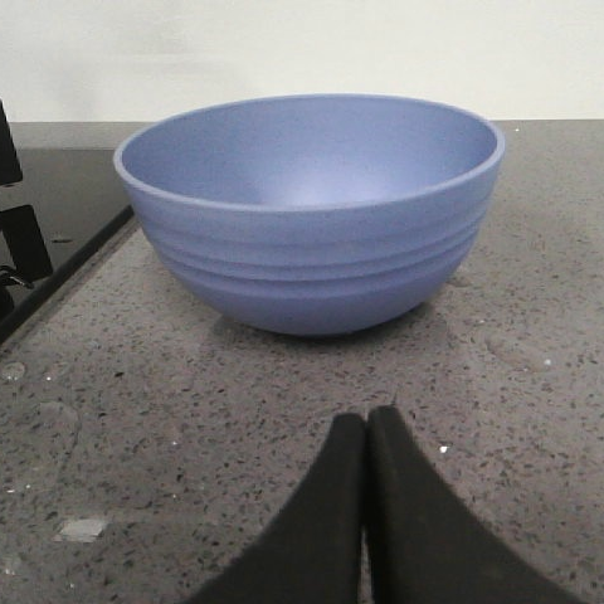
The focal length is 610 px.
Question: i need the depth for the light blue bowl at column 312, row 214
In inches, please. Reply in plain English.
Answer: The picture puts the light blue bowl at a depth of 7.3 in.

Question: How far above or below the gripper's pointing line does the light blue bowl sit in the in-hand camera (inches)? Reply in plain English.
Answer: In the wrist camera image, the vertical offset of the light blue bowl from the gripper's pointing line is 1.1 in up.

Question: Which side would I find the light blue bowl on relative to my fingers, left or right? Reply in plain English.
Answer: Relative to my fingers, the light blue bowl is on my left.

